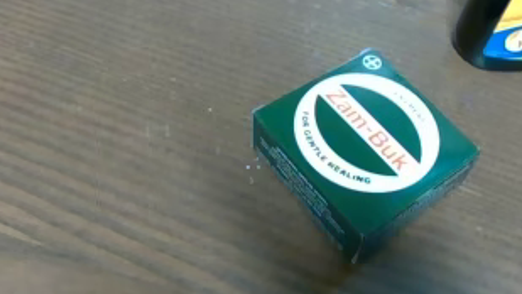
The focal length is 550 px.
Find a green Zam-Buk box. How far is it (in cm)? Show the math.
Location: (365, 149)
Edge pixels: (312, 83), (419, 211)
Apparent size = √((419 − 312)² + (211 − 83)²) = 167 px
Real size ≈ 6.6 cm
Depth = focal length × real size ÷ apparent size = 550 × 6.6 ÷ 167 = 21.7 cm
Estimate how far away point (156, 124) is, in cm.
23.0
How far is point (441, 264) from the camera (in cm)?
21.3
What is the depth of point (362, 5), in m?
0.283
